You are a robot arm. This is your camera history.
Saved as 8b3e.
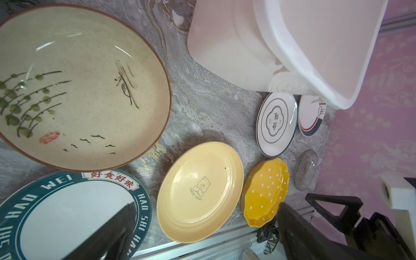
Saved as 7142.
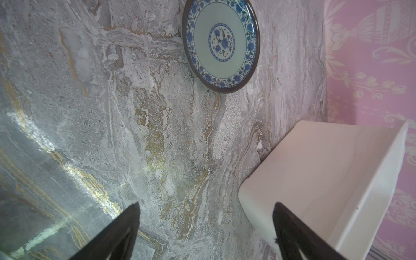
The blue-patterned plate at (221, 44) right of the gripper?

yes

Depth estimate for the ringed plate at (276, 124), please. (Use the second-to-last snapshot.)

The estimated depth of the ringed plate at (276, 124) from the camera is 0.414 m.

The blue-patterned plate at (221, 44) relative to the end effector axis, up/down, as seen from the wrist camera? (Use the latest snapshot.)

The TCP, moving up or down in the tool frame to center on the blue-patterned plate at (221, 44), needs to go 0.094 m up.

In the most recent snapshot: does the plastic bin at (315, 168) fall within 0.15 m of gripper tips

no

